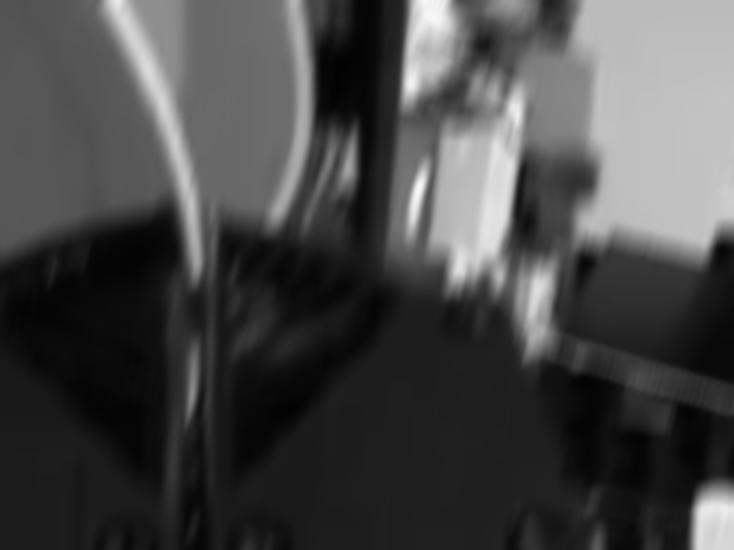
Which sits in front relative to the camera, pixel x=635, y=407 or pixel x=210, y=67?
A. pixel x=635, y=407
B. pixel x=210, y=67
B

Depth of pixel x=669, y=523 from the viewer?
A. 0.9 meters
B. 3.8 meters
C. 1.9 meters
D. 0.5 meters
B

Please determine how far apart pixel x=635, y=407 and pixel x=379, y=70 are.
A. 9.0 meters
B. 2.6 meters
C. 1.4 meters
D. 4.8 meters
B

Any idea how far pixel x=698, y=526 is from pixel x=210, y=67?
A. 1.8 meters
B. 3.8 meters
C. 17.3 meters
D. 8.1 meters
A

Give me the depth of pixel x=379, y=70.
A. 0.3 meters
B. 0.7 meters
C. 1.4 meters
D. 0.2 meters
C

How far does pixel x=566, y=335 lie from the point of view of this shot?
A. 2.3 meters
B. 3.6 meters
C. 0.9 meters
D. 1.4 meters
A

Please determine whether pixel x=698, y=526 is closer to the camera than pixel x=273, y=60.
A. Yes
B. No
B

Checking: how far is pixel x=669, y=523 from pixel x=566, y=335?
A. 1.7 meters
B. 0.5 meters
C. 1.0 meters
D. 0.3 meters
A

